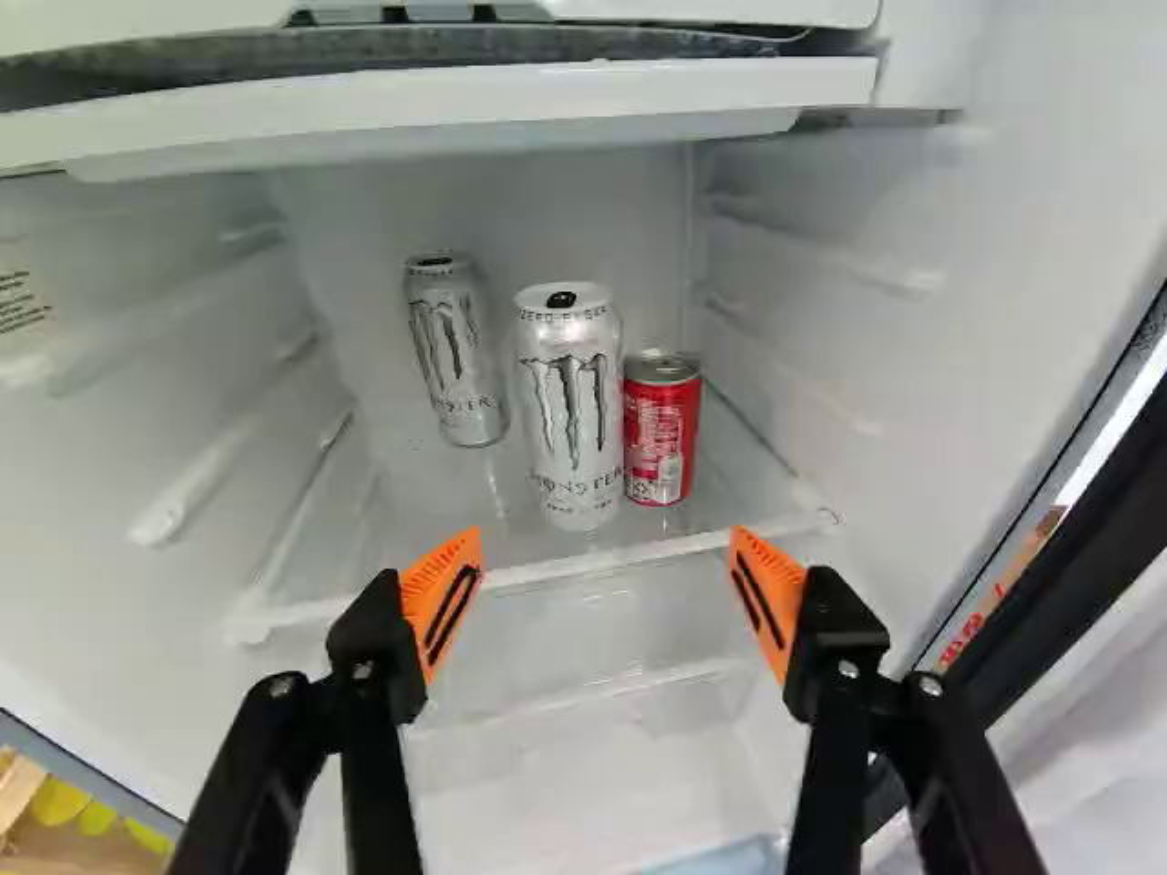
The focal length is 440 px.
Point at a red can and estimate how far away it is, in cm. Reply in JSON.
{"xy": [660, 427], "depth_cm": 28.6}
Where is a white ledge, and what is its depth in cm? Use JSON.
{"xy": [458, 99], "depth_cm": 14.9}
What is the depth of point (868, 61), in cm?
16.5
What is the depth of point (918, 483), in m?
0.235
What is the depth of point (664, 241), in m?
0.436
